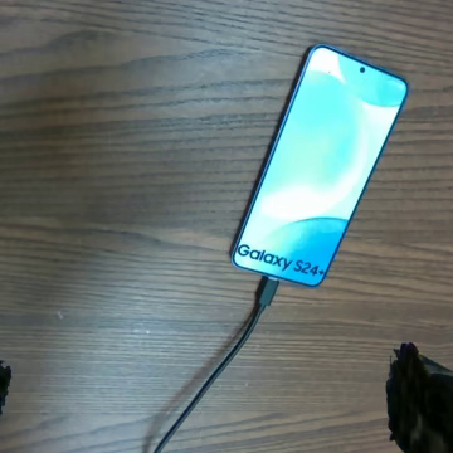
Input: Q: lateral offset of the phone at pixel 347,98 from the end effector's fingertips. (in inches) Answer in JSON. Use signs: + is right.
Output: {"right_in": 3.9}
Input: Looking down the gripper's axis, how far ahead of the tips is the phone at pixel 347,98? (in inches) Answer in JSON.
Output: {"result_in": 8.4}
Input: In the camera on the hand, the phone at pixel 347,98 is how much up or down from the gripper center line? (in inches) Answer in JSON. Positive means down.
Output: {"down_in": -1.2}
